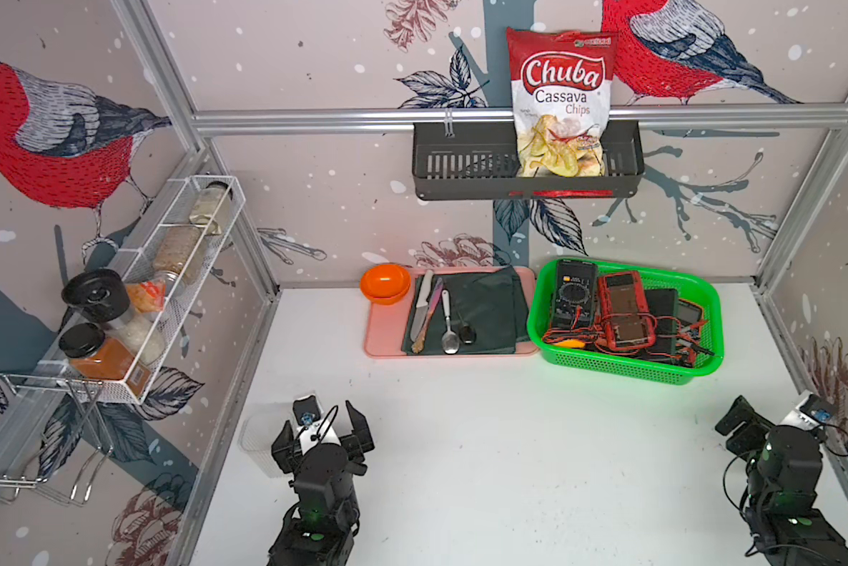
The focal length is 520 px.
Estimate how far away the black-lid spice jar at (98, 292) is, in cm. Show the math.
Actual size: about 7.9 cm
Edges: (73, 274), (123, 311)
Size in pixels = sqrt((123 - 73)^2 + (311 - 274)^2) = 62 px
Distance from the camera = focal length * actual size / size in pixels = 520 * 7.9 / 62 = 66.3 cm
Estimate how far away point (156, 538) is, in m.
0.869
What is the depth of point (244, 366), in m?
1.150
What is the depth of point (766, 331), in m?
1.148
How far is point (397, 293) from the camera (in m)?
1.146
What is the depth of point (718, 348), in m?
0.994
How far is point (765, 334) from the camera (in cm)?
114.7
